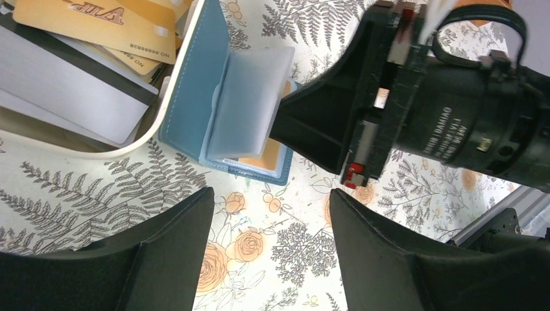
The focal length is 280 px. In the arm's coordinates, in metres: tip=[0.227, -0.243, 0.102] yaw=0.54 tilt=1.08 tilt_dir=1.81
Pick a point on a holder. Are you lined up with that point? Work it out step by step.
Holder: at (194, 90)
Where the gripper would land, going straight down: (218, 193)
Error right in the image ≈ -0.035 m
Error up in the image ≈ 0.064 m
Image right, in the arm's axes = (cos(yaw), sin(yaw)) = (cos(0.54), sin(0.54)) = (0.858, 0.514)
Image up, in the arm's axes = (-sin(yaw), cos(yaw)) = (-0.514, 0.858)
Move = error right · image right + error up · image up = -0.035 · (0.858, 0.514) + 0.064 · (-0.514, 0.858) = (-0.063, 0.037) m
New position = tip + move = (0.227, -0.243) + (-0.063, 0.037) = (0.164, -0.206) m
Length of the move = √((-0.063)² + 0.037²) = 0.073 m
Lined up (within 0.02 m)? 0.073 ≥ 0.02, so no
